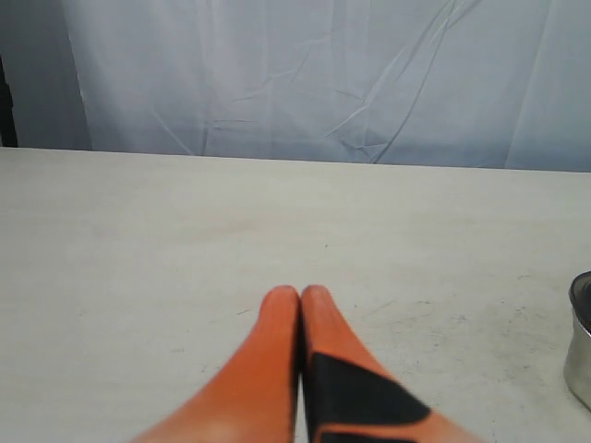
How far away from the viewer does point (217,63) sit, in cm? That's 68.5 cm.
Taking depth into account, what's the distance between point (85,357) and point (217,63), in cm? It's about 47.2 cm.
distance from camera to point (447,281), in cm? 45.1 cm, roughly.
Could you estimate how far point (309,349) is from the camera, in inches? About 3.5 in from the camera.
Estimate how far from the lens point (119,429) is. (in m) 0.295 m, roughly.
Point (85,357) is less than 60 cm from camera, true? yes
